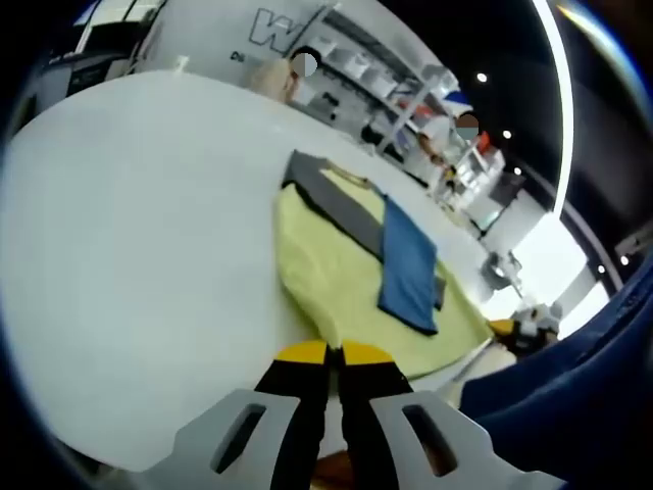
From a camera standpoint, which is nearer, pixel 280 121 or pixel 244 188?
pixel 244 188

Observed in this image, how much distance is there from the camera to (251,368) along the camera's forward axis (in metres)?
0.11

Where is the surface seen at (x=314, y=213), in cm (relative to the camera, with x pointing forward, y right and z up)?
(26.2, -2.1, 3.9)

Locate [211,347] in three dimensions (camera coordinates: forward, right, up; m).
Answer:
(0.102, -0.070, -0.058)

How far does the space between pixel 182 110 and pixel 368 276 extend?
1.460 feet

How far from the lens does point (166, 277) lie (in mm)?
111

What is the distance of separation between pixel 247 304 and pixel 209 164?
0.614 ft

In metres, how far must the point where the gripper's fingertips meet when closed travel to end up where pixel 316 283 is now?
0.06

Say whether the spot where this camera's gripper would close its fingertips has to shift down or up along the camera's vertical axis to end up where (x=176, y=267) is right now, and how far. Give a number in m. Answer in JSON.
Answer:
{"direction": "up", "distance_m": 0.036}

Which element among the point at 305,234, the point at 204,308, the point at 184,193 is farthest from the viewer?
the point at 305,234

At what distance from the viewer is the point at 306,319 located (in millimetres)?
160

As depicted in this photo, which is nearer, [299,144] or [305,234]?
[305,234]

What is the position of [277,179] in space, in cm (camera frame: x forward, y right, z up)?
(29.7, -7.9, 9.7)

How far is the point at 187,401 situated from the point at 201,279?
0.08m

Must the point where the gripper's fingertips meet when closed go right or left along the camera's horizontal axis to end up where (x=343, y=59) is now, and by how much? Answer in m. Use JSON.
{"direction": "right", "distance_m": 0.081}

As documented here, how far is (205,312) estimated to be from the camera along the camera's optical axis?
11.5 cm

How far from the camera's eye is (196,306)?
113 mm

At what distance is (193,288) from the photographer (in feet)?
0.39

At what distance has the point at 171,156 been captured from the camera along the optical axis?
189mm

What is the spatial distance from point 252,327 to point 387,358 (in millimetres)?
88

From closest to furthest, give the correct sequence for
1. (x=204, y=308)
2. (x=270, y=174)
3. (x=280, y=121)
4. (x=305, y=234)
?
1. (x=204, y=308)
2. (x=305, y=234)
3. (x=270, y=174)
4. (x=280, y=121)

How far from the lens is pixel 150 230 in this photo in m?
0.12

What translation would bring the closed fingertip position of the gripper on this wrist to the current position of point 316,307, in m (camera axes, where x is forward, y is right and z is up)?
(0.020, -0.008, 0.009)

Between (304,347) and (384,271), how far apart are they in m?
0.17

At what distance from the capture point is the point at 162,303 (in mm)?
98

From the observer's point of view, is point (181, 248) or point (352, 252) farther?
point (352, 252)

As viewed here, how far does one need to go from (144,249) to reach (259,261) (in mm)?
96
